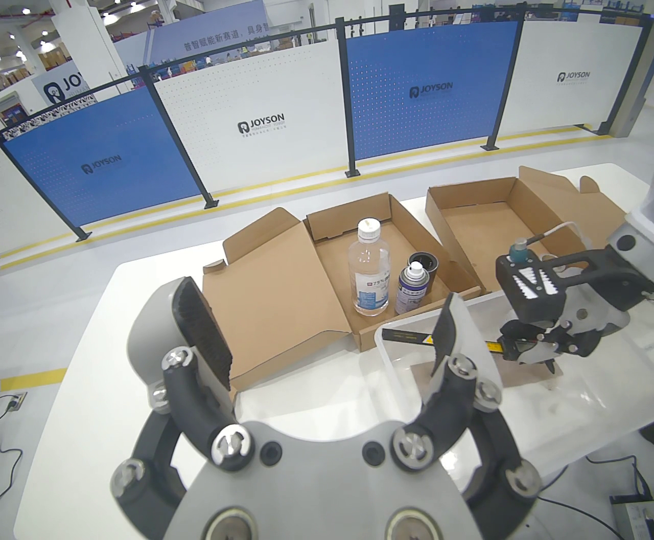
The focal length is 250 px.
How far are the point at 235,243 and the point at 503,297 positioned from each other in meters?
0.52

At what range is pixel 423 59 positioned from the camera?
1860 mm

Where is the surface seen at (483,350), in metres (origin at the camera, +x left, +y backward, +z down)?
(-0.061, -0.090, 0.026)

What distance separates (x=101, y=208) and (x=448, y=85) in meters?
3.49

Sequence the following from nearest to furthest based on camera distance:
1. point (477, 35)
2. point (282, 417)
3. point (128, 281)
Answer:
1. point (282, 417)
2. point (128, 281)
3. point (477, 35)

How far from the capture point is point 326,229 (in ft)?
1.91

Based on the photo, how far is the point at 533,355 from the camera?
280mm

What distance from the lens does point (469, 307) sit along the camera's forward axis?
0.34m

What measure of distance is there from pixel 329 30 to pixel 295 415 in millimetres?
2492

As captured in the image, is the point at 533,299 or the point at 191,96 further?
the point at 191,96

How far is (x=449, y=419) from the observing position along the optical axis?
0.222 ft

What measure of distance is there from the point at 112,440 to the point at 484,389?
1.762ft

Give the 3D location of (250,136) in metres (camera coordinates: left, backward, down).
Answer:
(0.641, -2.129, -1.285)

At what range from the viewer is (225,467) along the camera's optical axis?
55 millimetres

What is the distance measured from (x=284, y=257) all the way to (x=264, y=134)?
2.09m

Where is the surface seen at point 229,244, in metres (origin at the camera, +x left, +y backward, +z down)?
(0.212, -0.557, -0.084)

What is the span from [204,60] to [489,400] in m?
2.56

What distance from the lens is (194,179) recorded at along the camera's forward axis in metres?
2.31

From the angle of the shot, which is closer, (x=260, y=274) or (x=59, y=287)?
(x=260, y=274)

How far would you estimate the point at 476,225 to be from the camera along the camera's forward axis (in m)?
0.56

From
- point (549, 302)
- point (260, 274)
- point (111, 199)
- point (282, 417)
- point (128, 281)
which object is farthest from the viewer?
point (111, 199)

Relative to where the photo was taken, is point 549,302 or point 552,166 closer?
point 549,302

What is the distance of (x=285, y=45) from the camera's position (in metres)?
1.76
